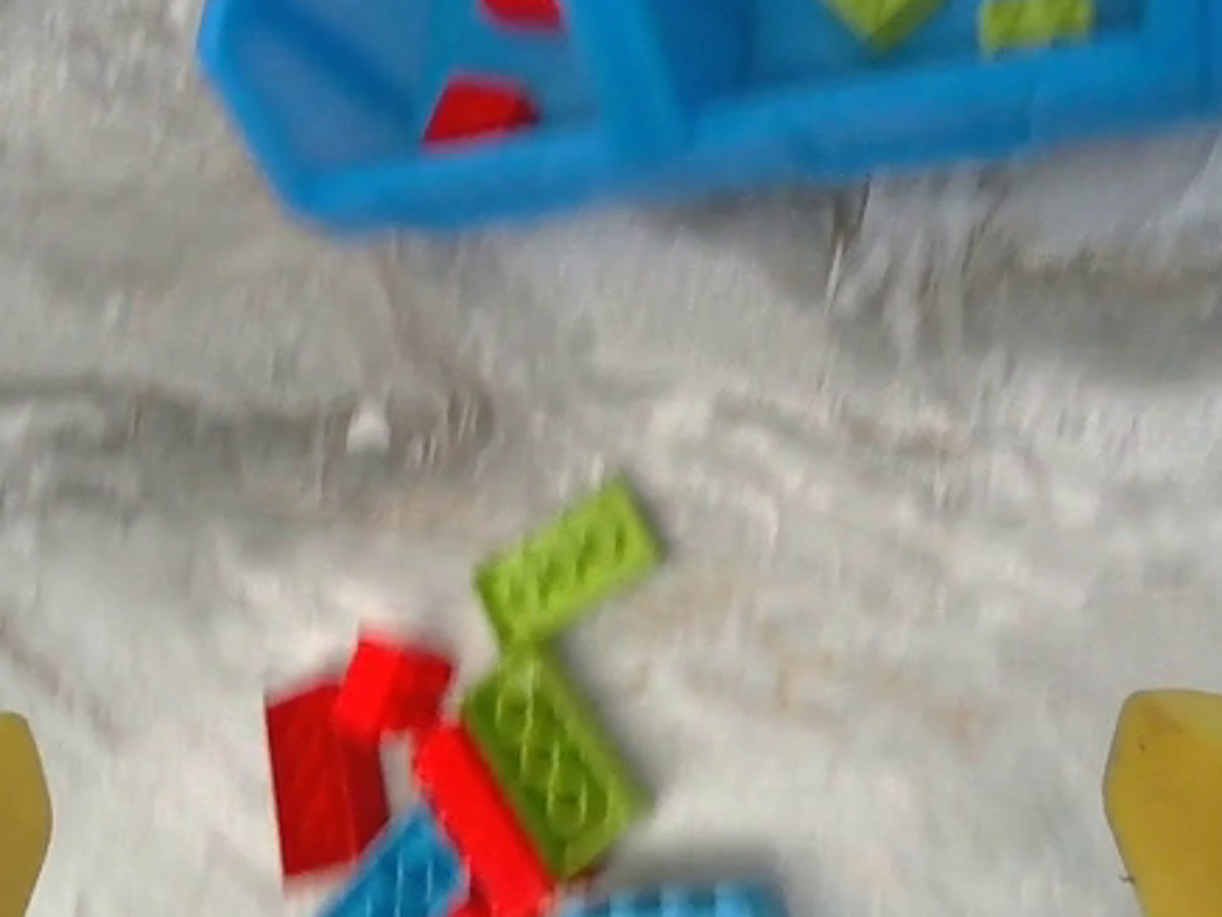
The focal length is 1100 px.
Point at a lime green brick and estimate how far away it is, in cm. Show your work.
Position in the image: (594, 549)
Edge pixels: (541, 529), (589, 604)
Apparent size = sqrt((589 - 541)^2 + (604 - 529)^2) = 89 px
Actual size: about 3.1 cm
Depth = focal length * actual size / apparent size = 1100 * 3.1 / 89 = 38.3 cm
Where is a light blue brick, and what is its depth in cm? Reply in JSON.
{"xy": [406, 884], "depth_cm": 34.4}
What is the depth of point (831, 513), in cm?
34.0
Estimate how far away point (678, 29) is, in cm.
33.8
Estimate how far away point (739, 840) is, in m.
0.32
